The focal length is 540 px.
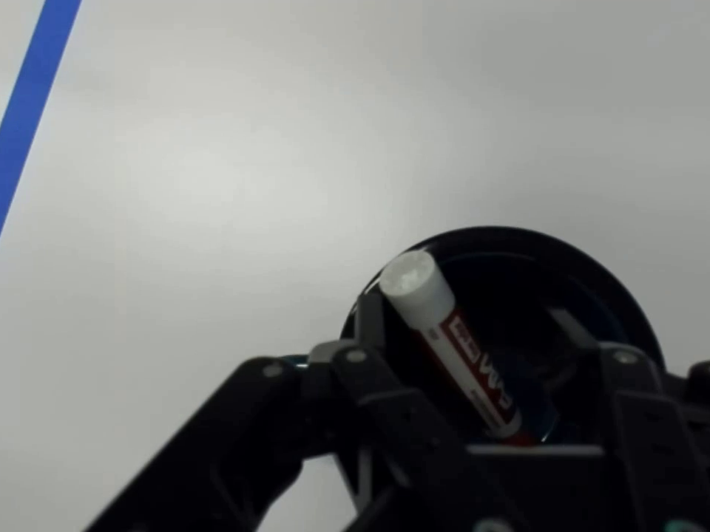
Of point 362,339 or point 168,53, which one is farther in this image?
point 168,53

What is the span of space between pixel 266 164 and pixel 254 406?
20.4cm

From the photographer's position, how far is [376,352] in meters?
0.128

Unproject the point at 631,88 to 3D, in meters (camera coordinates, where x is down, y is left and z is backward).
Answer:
(-0.089, -0.139, -0.273)

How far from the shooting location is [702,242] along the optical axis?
0.839ft

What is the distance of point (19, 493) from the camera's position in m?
0.276

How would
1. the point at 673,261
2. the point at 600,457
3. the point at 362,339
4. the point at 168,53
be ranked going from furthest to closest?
the point at 168,53 > the point at 673,261 > the point at 362,339 > the point at 600,457

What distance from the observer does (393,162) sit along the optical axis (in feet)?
0.924

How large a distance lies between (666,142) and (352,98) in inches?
6.24

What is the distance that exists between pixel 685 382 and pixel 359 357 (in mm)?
73

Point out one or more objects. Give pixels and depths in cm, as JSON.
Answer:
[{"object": "marker", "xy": [470, 362], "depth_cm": 17.8}]

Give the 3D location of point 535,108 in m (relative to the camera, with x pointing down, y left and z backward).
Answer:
(-0.080, -0.092, -0.277)

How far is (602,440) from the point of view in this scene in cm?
10.2

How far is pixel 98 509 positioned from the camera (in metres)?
0.269

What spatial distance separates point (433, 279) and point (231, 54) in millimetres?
211

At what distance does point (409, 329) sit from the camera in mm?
171

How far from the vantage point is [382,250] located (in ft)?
0.899

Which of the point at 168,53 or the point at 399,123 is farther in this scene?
the point at 168,53
